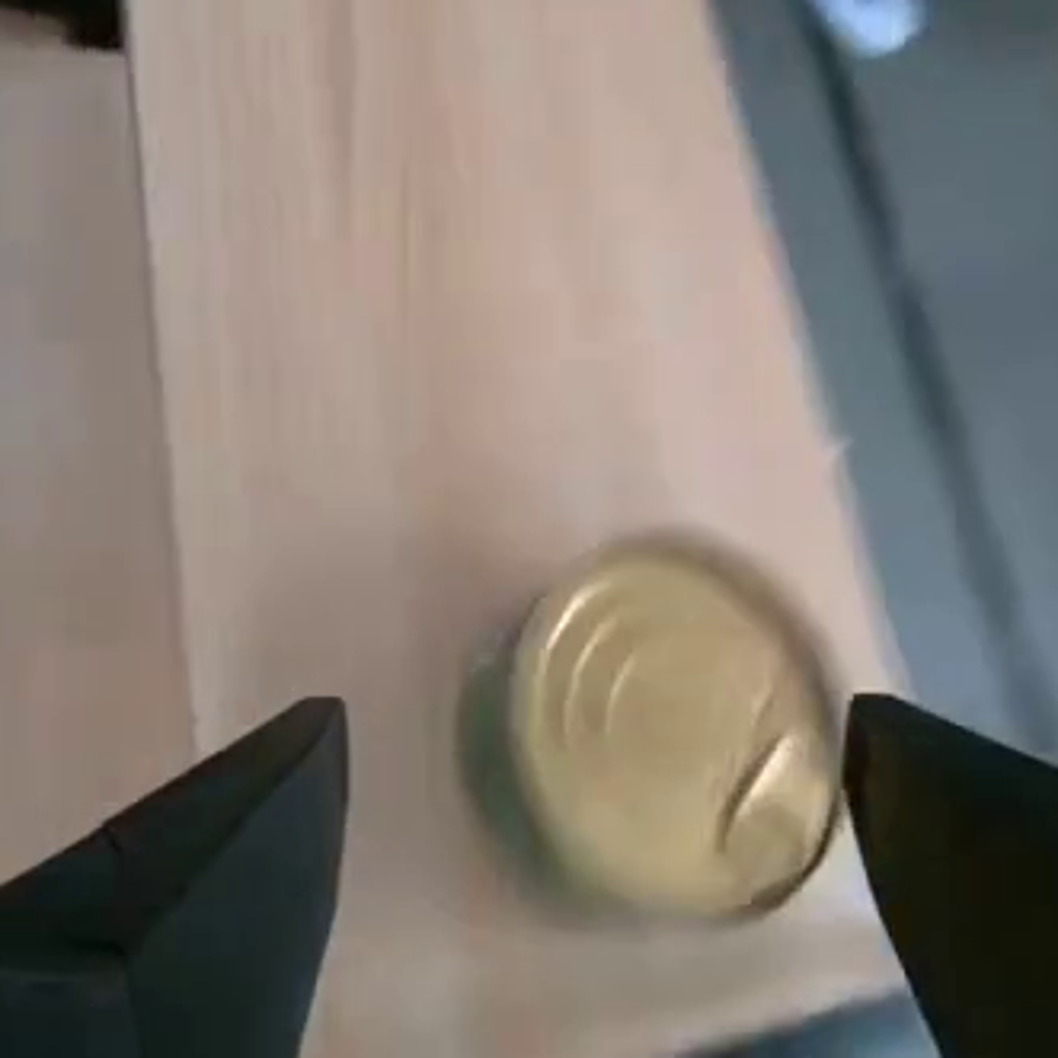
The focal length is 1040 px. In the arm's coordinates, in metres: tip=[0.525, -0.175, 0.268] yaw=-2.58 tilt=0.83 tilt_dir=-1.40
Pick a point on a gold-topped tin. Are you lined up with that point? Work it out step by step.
Gold-topped tin: at (669, 720)
Going straight down, the gripper lands at: (334, 858)
Gap right in the image ≈ 0.066 m
Gap up in the image ≈ 0.029 m
Image right, in the arm's axes = (cos(yaw), sin(yaw)) = (cos(-2.58), sin(-2.58)) = (-0.846, -0.533)
Image up, in the arm's axes = (-sin(yaw), cos(yaw)) = (0.533, -0.846)
Move = gap right × image right + gap up × image up = 0.066 × (-0.846, -0.533) + 0.029 × (0.533, -0.846) = (-0.040, -0.060) m
Goal = tip + move = (0.525, -0.175) + (-0.040, -0.060) = (0.485, -0.235) m
Distance to move = √((-0.040)² + (-0.060)²) = 0.072 m
Lined up (within 0.02 m)? 0.072 ≥ 0.02, so no
